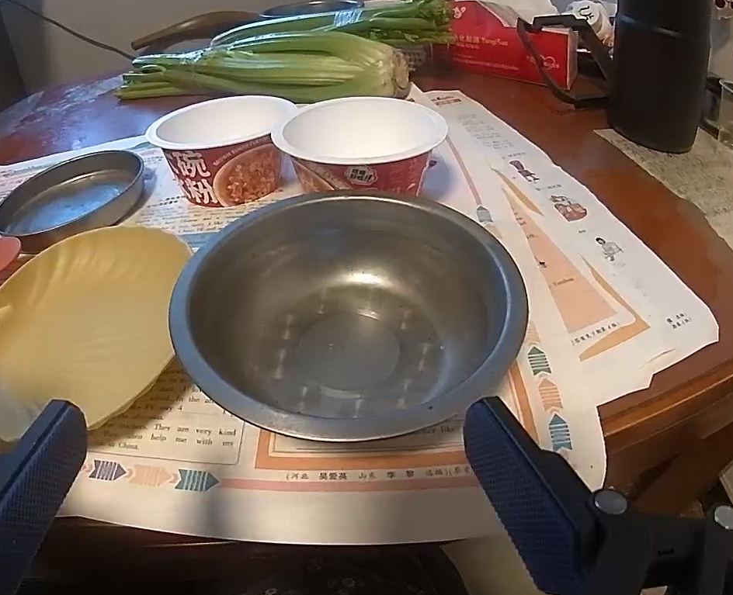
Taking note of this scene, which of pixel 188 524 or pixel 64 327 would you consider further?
pixel 64 327

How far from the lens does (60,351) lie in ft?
0.700

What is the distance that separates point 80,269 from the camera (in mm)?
253

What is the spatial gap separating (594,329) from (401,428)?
134mm

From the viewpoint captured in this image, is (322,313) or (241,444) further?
(322,313)

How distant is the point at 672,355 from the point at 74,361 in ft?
1.010

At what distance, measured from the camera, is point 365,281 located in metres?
0.246

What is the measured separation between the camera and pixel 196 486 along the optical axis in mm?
168

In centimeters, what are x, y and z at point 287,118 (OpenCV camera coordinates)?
(-4.9, -11.7, 29.3)

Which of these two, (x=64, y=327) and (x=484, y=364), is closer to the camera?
(x=484, y=364)

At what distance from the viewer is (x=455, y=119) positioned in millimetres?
417

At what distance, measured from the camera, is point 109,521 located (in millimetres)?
153

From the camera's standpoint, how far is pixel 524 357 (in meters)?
0.215

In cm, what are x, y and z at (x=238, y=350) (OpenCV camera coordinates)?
(-5.6, 2.4, 20.7)

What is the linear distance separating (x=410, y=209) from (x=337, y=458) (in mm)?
126

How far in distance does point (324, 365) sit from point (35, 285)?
0.605 ft

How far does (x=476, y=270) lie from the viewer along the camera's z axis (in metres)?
0.215

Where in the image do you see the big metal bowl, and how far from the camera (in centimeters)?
(347, 316), 23.8 centimeters
